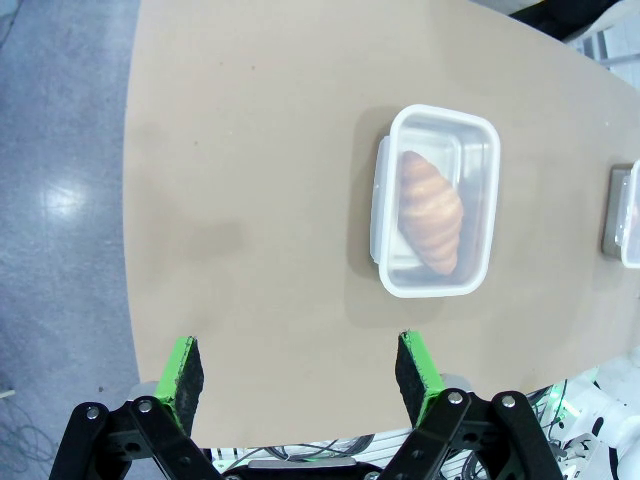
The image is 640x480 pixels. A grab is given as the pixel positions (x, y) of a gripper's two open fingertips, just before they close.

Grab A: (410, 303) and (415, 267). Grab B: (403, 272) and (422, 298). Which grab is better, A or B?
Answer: A

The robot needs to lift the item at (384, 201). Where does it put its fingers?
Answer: [[359, 231], [398, 209]]

